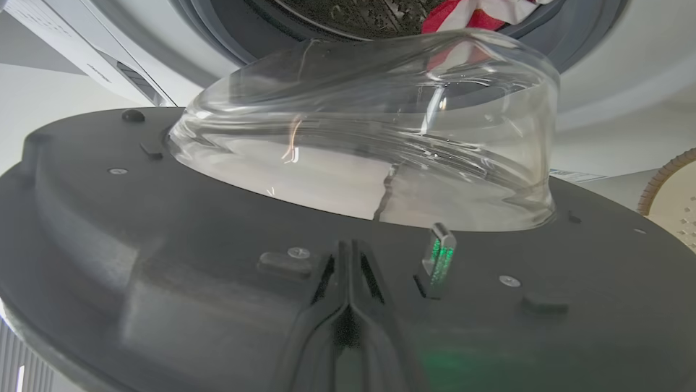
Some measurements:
Q1. Where along the depth axis is the spot at pixel <609, 115>, counting from the camera, in m? No need to be exact. Tell me briefly.
A1. I'd say 0.36 meters.

Q2. what depth is the spot at pixel <608, 154> at
[m] No need to be exact. Tell me briefly.
A2. It's 0.49 meters away.

Q3. Depth reading at the spot at pixel <685, 10>, in m? No need to be exact. Tell me briefly.
A3. Looks like 0.21 meters.

Q4. Need depth of the spot at pixel <687, 163> from the camera. [m] No need to be exact. Tell me briefly.
A4. Looks like 0.36 meters.

Q5. Order the spot at pixel <585, 141> and the spot at pixel <599, 93> by distance to the camera: which is closest? Tell me briefly.
A5. That would be the spot at pixel <599, 93>.

Q6. Give me the direct distance from the spot at pixel <206, 46> to the spot at pixel <609, 115>. [m] No need to be exact. Tell me briefly.
A6. That's roughly 0.39 meters.

Q7. quick q: the spot at pixel <206, 46> under 0.13 meters from the cam? True or false?
A7. false

Q8. Tell me the distance between the spot at pixel <685, 10> and the spot at pixel <687, 163>. [m] No need to be exact. Tell me briefly.
A8. It's about 0.22 meters.

